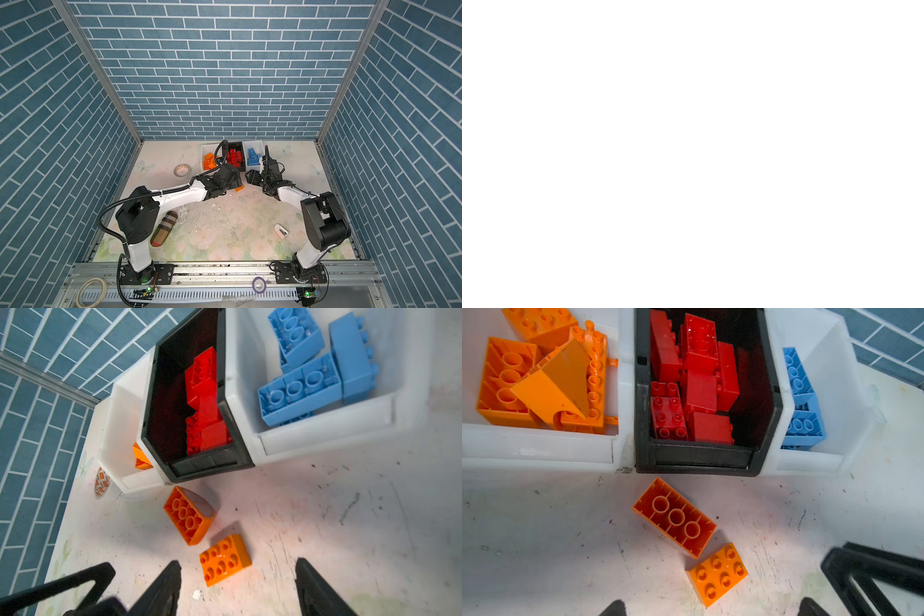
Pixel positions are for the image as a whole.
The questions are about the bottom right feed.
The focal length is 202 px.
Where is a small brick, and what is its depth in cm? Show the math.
Location: (717, 574)
Opposite edges: (695, 590), (741, 559)
Apparent size = sqrt((741 - 695)**2 + (590 - 559)**2) = 55 px
True size ~ 4.9 cm
Distance = focal length * true size / apparent size = 202 * 4.9 / 55 = 18.0 cm
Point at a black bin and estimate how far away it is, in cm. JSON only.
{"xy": [701, 456], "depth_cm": 18.3}
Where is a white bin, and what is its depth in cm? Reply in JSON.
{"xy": [532, 447], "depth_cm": 14.0}
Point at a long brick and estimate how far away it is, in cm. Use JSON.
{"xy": [674, 517], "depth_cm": 17.0}
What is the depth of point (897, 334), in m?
0.377
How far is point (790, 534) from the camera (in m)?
0.239
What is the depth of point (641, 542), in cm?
18.3
